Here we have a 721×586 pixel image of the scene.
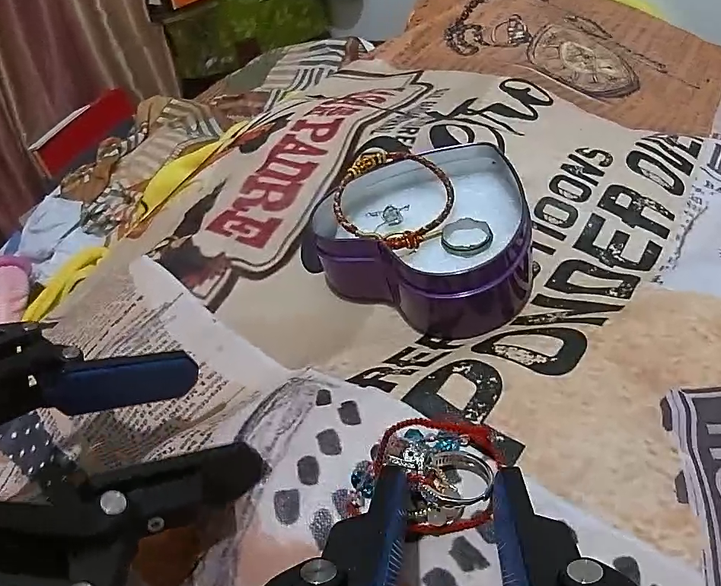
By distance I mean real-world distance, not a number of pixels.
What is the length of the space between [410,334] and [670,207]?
16.9 centimetres

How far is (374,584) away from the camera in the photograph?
7.2cm

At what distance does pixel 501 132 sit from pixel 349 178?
11.9 cm

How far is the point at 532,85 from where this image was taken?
0.37 metres

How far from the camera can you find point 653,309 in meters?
0.16

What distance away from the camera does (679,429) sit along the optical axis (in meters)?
0.12

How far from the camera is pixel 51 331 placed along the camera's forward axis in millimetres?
243

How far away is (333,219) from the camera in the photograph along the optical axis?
0.22m

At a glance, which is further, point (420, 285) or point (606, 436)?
point (420, 285)

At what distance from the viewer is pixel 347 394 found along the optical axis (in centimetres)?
15.5

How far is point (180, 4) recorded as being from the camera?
47.82 inches

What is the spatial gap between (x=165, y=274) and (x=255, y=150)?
0.12 meters

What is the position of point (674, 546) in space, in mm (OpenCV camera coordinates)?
(86, 69, 95)

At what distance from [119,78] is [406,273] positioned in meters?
1.82

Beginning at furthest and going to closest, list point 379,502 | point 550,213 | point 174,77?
point 174,77 > point 550,213 > point 379,502

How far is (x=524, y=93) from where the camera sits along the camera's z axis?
352 mm

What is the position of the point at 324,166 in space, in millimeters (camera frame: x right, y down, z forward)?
(-25, -82, 297)

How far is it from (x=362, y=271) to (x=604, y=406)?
11.5cm

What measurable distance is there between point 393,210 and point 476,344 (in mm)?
81

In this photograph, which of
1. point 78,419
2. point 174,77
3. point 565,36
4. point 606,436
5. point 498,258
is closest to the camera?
point 606,436

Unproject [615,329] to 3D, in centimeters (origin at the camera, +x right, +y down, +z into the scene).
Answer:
(9.0, 1.1, 15.0)

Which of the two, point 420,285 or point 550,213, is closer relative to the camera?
point 420,285
